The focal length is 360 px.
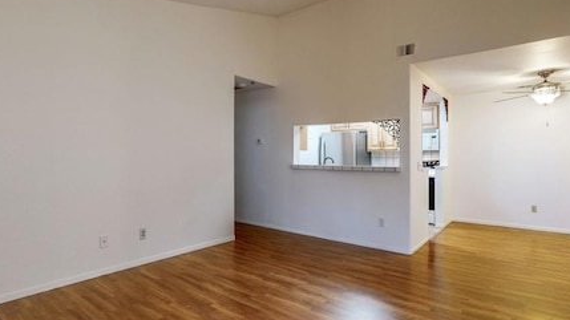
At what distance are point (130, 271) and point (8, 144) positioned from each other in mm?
1652

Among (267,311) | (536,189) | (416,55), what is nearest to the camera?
(267,311)

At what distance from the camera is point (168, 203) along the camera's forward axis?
424cm

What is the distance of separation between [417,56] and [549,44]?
3.99 ft

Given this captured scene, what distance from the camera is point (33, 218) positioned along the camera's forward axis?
328 centimetres

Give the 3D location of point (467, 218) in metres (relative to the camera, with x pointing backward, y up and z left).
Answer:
(-6.14, -1.00, -3.14)

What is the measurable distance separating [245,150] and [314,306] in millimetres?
3611

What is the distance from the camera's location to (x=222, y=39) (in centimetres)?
472

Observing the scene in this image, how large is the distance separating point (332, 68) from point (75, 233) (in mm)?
3607

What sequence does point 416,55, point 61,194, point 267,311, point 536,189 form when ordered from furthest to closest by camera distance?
point 536,189, point 416,55, point 61,194, point 267,311

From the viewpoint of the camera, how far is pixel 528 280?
340cm

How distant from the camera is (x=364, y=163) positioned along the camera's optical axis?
538 centimetres

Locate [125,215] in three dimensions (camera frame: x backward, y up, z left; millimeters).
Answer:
(-3883, -598, 1714)

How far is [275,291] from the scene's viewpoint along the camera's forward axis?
3.22 metres

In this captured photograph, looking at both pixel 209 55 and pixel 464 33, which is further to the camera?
pixel 209 55

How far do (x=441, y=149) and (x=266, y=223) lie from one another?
325cm

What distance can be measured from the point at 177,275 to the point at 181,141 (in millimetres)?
1573

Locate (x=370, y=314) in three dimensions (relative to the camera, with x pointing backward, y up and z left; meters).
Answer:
(-2.76, -1.18, -0.66)

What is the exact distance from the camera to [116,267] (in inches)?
149

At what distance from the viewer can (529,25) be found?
3276mm

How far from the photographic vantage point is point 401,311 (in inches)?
110

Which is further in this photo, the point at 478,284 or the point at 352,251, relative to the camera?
the point at 352,251

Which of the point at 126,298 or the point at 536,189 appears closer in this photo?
the point at 126,298
